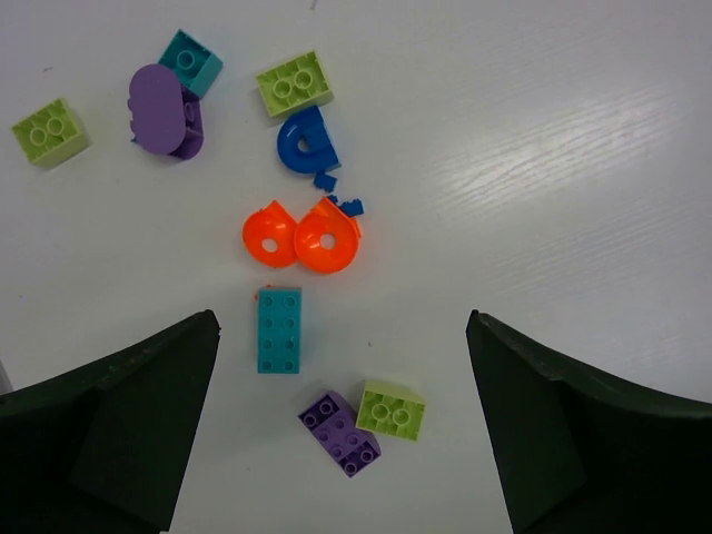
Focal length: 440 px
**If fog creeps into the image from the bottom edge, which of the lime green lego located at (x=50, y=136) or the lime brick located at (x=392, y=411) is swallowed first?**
the lime brick

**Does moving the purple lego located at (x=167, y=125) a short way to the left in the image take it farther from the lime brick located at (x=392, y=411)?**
yes

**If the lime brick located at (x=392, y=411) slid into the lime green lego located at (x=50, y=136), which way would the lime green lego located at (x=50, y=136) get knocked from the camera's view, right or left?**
left

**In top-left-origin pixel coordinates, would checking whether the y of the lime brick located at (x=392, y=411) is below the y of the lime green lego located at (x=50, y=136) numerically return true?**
no

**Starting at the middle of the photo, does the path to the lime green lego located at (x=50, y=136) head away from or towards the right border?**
away from

